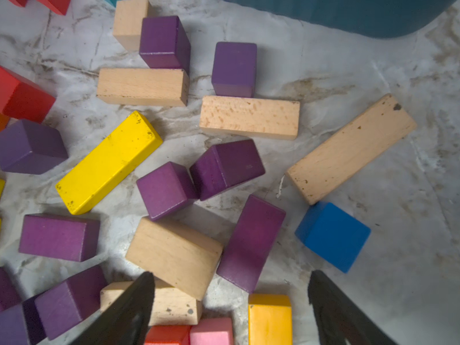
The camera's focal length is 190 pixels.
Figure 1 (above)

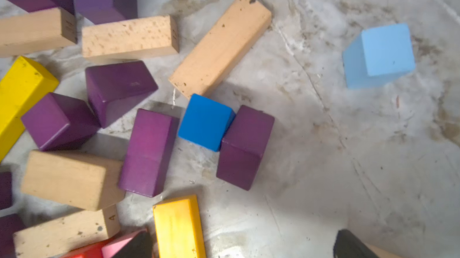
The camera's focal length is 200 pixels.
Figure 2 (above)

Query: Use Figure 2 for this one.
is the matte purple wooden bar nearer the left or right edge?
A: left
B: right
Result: A
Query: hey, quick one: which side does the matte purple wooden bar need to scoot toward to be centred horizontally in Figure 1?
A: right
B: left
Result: A
